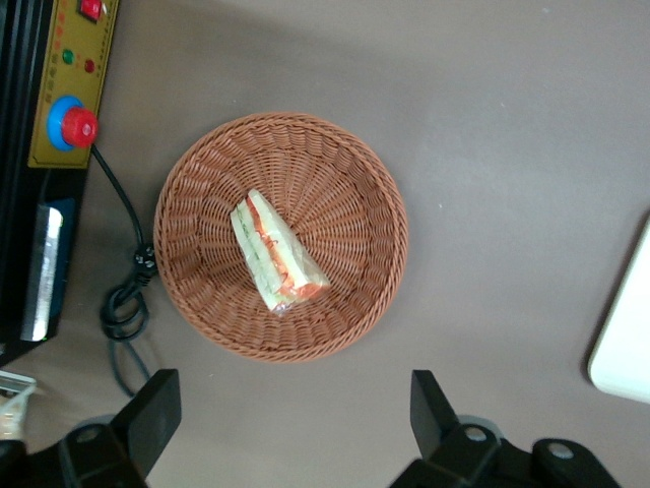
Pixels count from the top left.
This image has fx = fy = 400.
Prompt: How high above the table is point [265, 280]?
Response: 11.3 cm.

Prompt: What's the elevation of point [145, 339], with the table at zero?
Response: 0.0 cm.

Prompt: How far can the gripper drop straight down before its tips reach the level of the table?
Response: 35.0 cm.

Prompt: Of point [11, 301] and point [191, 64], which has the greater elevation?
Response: Point [11, 301].

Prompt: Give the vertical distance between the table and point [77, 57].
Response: 7.2 cm.

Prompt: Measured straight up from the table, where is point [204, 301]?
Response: 3.5 cm.

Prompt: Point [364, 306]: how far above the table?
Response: 4.3 cm.

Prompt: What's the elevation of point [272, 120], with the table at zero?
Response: 5.9 cm.

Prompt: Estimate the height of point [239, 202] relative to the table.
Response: 1.7 cm.

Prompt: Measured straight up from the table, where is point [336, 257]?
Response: 1.8 cm.

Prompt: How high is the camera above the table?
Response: 50.1 cm.

